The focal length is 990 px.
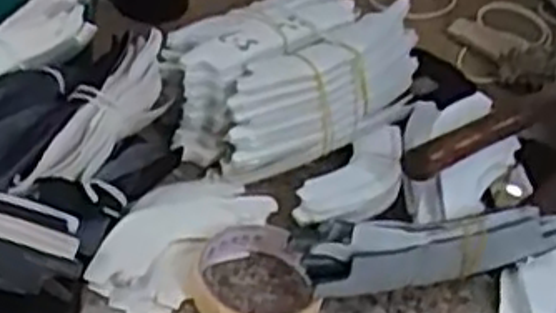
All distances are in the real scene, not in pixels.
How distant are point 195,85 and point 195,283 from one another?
14.7cm

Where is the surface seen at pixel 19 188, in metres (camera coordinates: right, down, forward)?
(-0.169, 0.021, 0.643)

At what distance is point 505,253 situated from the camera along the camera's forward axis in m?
0.664

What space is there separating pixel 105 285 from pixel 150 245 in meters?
0.045

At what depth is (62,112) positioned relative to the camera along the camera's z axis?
650mm

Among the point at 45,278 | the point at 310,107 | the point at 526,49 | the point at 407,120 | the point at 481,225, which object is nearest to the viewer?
the point at 45,278

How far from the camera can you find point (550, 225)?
675 millimetres

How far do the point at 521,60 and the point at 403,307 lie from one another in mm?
296

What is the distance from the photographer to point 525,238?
2.187 ft

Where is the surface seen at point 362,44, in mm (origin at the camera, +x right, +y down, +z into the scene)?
(62, -83, 748)

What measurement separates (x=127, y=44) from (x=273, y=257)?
0.180 metres

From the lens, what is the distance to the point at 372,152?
0.741m

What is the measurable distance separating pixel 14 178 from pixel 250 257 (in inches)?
6.52

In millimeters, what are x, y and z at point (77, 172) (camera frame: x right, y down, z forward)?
(-133, 11, 656)

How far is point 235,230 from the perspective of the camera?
663 mm

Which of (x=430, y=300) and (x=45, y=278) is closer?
(x=45, y=278)

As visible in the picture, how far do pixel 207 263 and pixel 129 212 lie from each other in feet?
0.214

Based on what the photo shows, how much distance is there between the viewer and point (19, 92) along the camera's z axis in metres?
0.659

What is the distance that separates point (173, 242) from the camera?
658mm

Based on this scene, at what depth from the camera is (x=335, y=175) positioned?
2.395ft

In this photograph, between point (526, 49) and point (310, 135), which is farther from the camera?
point (526, 49)

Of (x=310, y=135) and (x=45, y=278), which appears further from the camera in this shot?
(x=310, y=135)

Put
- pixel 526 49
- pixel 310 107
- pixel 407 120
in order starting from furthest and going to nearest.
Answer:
1. pixel 526 49
2. pixel 407 120
3. pixel 310 107
